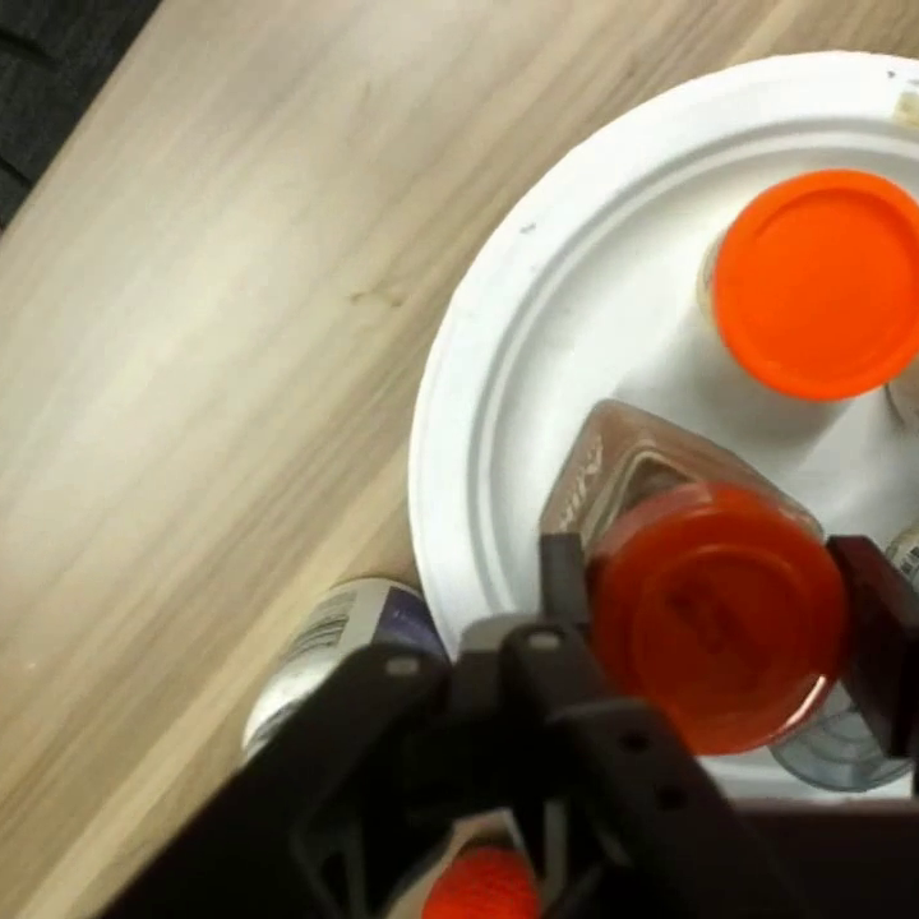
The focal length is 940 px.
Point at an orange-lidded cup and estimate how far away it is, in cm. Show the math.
Position in the image: (827, 283)
Edge pixels: (744, 368), (914, 198)
Size in pixels = √((914 − 744)² + (368 − 198)²) = 240 px
Physical size ≈ 5.1 cm
Depth = focal length × physical size / size in pixels = 940 × 5.1 / 240 = 20.0 cm
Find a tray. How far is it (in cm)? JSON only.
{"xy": [502, 345], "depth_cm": 24.4}
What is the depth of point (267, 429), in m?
0.267
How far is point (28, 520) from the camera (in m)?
0.271
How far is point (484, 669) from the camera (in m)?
0.127
